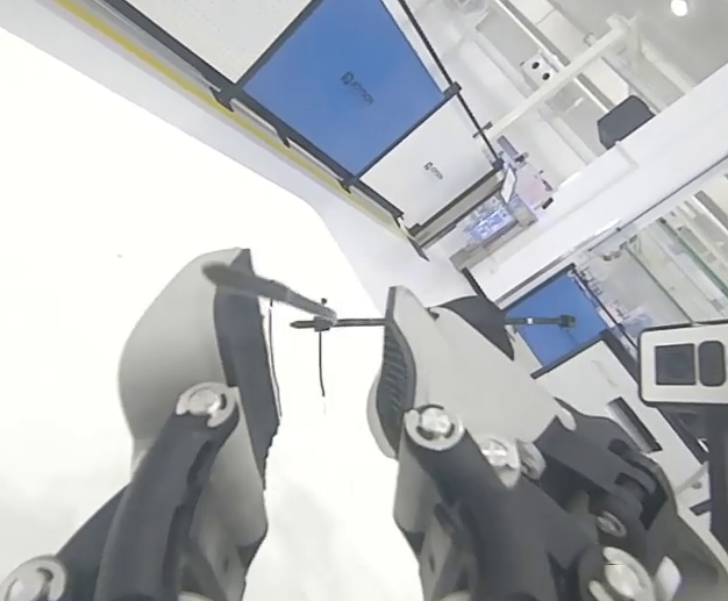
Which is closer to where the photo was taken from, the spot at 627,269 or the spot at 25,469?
the spot at 25,469
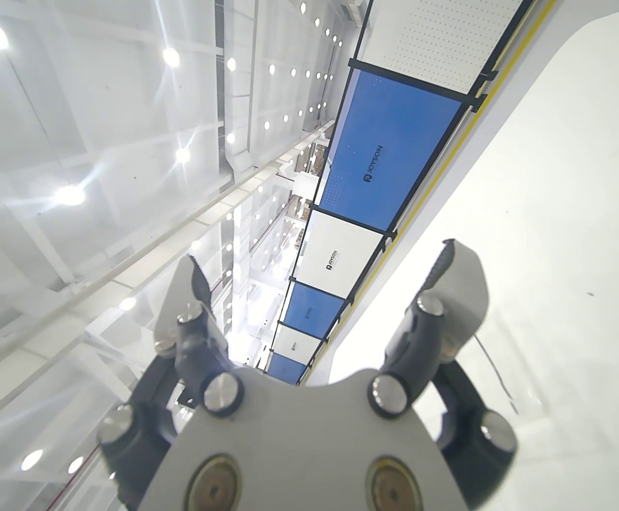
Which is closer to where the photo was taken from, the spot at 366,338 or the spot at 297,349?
the spot at 366,338
